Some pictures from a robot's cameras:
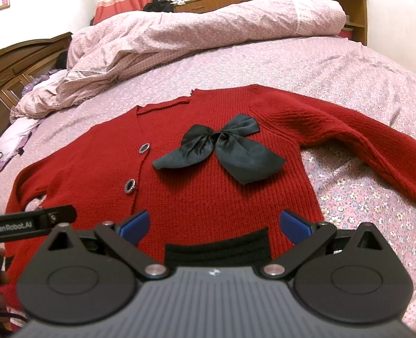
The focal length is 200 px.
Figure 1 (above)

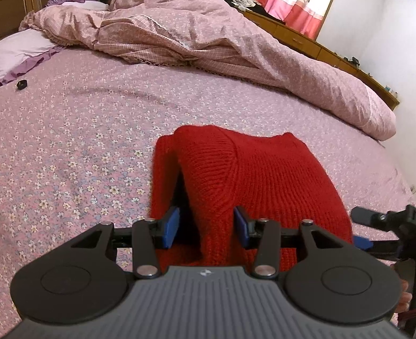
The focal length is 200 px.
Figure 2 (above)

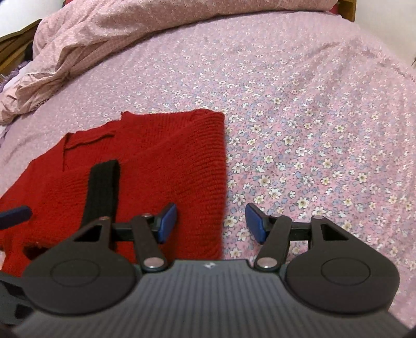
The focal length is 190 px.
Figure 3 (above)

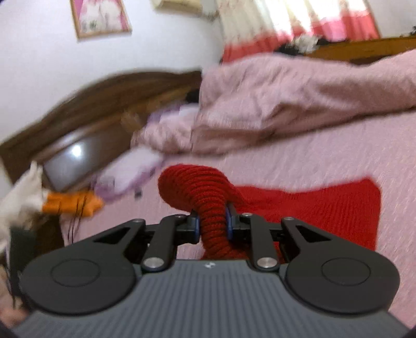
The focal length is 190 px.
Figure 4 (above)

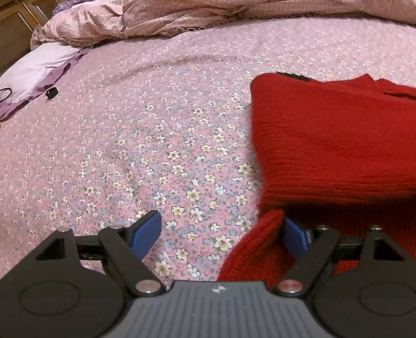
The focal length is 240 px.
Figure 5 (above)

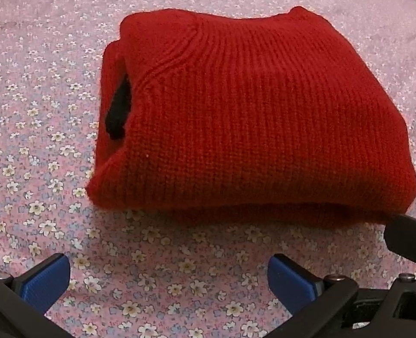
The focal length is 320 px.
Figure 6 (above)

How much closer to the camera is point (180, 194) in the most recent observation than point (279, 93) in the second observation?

46.5 centimeters

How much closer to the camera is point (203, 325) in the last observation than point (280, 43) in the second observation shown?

37.3 centimeters

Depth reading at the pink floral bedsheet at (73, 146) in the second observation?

About 23.7 centimeters

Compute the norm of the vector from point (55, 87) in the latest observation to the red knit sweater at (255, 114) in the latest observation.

About 21.3 centimeters

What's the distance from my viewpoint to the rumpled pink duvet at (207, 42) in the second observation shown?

About 49.1 centimeters

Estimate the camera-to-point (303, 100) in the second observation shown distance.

About 65.9 centimeters

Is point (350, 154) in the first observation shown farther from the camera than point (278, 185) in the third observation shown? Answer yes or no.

Yes

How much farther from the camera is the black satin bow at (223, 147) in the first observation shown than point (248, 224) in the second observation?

15.4 centimeters

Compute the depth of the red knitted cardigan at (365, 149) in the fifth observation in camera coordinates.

About 13.4 centimeters

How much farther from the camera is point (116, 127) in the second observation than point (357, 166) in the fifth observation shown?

16.8 centimeters

